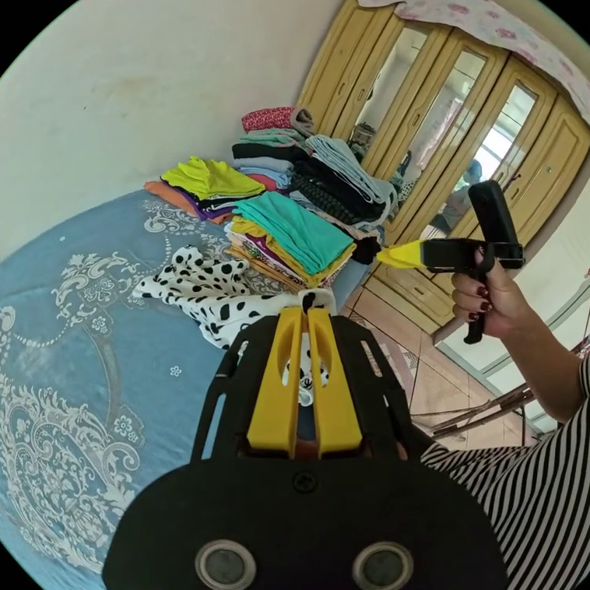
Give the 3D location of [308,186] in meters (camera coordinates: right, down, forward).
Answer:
(0.062, -0.537, 1.011)

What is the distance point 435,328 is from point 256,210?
1810mm

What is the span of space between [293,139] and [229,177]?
0.425 m

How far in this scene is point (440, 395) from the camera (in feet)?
4.383

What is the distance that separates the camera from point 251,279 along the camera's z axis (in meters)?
0.674

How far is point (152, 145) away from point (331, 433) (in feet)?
4.083

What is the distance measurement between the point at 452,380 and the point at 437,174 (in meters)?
1.634

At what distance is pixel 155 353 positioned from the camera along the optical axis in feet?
1.372

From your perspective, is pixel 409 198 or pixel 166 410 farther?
pixel 409 198

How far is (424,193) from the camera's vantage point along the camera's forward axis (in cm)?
125.2

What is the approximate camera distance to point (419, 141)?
1089 mm

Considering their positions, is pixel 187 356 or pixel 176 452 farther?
pixel 187 356

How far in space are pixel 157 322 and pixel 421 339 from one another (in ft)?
6.299

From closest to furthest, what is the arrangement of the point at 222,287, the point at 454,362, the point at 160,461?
the point at 160,461 < the point at 222,287 < the point at 454,362

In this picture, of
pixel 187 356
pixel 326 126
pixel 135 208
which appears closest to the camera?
pixel 187 356

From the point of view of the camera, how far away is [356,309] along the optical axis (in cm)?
167.4

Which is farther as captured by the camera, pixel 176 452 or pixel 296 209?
pixel 296 209

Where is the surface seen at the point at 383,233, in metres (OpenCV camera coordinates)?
(0.603, -0.437, 1.405)

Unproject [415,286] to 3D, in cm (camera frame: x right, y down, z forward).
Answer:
(97.5, -9.0, 161.2)

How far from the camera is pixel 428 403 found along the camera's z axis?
1.261 metres

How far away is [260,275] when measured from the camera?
0.696m

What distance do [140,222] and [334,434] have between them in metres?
0.947

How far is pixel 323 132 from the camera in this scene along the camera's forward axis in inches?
51.33
